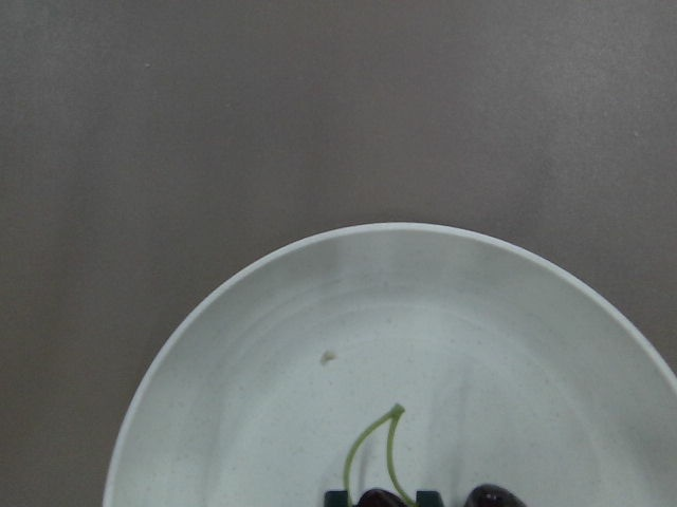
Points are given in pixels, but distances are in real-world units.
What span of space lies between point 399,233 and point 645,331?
101 millimetres

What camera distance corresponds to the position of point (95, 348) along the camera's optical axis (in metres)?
0.208

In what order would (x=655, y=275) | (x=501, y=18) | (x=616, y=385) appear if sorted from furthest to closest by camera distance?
(x=501, y=18)
(x=655, y=275)
(x=616, y=385)

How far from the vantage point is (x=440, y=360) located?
0.614ft

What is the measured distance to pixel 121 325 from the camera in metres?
0.209

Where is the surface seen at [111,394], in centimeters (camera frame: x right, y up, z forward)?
(-9.5, -5.9, 20.3)

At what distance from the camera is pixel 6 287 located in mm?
220

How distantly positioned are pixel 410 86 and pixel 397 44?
2.3 cm

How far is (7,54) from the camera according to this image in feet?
0.824

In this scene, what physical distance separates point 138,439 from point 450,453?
112 mm

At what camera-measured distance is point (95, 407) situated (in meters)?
0.202

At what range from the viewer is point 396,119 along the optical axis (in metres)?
0.217

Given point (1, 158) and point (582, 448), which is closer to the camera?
point (582, 448)

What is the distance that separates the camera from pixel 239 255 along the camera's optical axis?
21.1 centimetres

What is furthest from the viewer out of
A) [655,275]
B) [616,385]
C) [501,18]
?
[501,18]

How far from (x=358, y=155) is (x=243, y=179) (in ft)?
0.171

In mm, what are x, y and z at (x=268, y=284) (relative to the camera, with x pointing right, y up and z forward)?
(-27, -12, 184)

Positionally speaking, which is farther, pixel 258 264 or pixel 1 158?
pixel 1 158

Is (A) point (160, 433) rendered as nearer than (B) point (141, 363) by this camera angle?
Yes

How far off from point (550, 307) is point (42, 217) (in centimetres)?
22.1

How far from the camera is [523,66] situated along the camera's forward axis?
0.710ft

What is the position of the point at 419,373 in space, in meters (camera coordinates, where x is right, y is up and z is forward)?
(0.030, -0.047, 0.187)

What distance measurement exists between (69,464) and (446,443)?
15.1 cm
